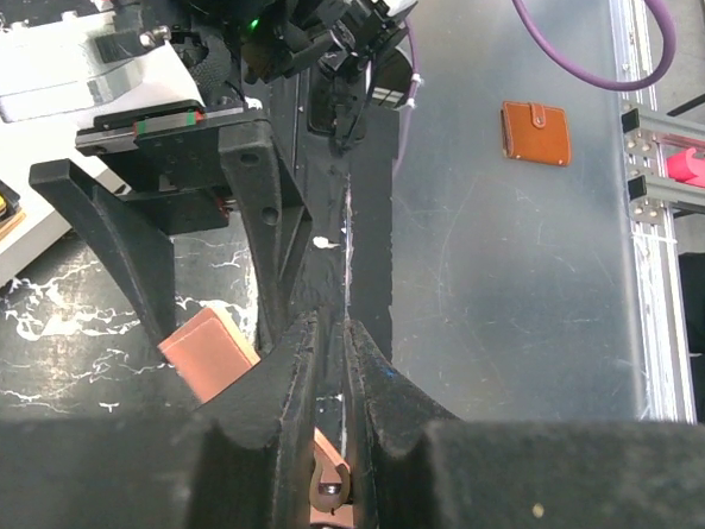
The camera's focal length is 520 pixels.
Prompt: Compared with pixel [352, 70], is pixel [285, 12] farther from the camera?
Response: No

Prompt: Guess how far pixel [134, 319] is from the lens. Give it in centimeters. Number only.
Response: 48.3

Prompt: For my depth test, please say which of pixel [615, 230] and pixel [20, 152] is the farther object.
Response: pixel [615, 230]

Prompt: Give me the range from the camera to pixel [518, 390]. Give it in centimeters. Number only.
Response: 62.8

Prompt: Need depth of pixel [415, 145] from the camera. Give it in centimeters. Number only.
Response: 64.1

